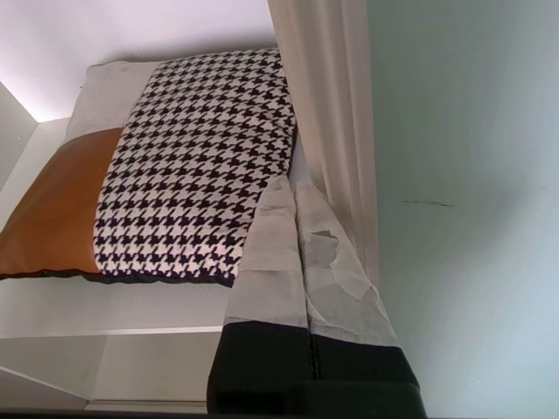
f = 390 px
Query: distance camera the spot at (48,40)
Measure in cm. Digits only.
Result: 65.9
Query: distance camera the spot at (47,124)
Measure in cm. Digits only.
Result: 81.3
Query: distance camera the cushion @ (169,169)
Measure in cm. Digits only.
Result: 48.6
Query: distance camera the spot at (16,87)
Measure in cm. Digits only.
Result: 73.7
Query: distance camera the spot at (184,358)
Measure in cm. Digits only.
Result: 95.6
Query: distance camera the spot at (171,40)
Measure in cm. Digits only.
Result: 65.9
